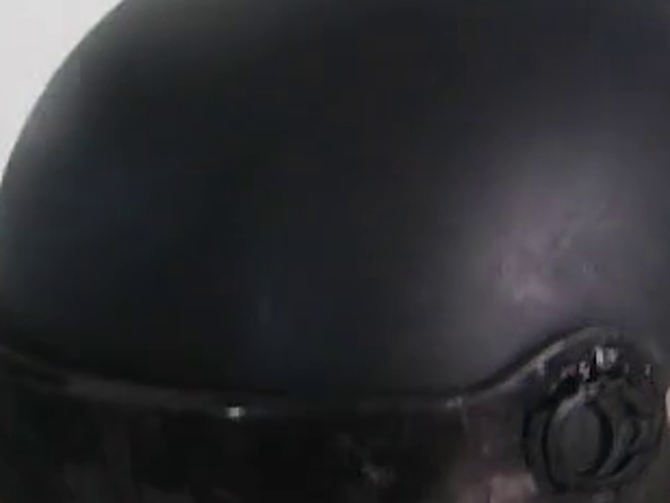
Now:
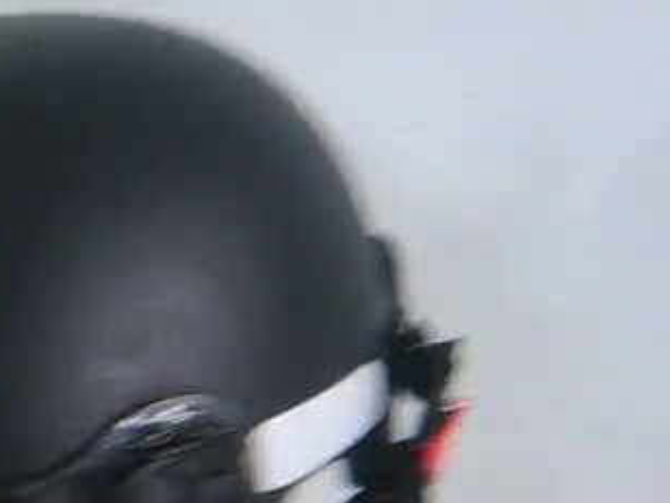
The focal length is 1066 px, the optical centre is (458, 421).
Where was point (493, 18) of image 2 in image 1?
out of view
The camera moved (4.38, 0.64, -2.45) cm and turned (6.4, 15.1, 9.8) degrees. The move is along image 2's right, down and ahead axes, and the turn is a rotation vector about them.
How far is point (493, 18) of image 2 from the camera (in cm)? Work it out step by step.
Match in image 1: out of view, so can't triangulate
Depth by eye ≈ 64.8 cm
